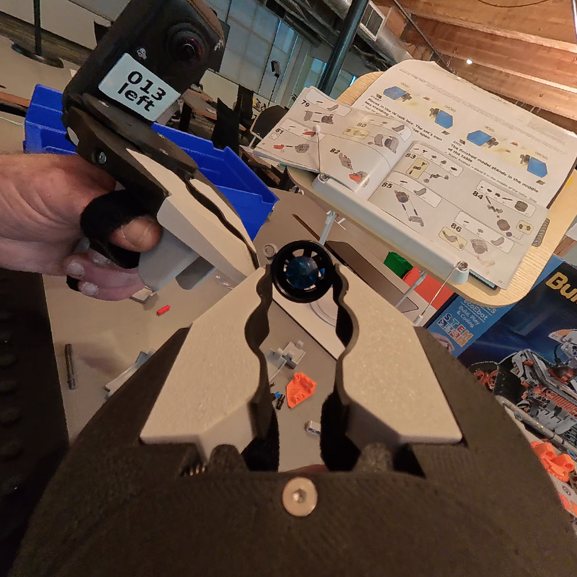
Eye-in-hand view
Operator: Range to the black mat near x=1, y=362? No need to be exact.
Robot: About 0.21 meters from the camera.
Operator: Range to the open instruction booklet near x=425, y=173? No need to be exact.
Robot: About 0.36 meters from the camera.
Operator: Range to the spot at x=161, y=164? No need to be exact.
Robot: About 0.19 meters from the camera.
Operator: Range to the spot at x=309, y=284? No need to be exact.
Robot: About 0.14 meters from the camera.
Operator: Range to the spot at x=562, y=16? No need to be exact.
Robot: About 3.22 meters from the camera.
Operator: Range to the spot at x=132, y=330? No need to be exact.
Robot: About 0.29 meters from the camera.
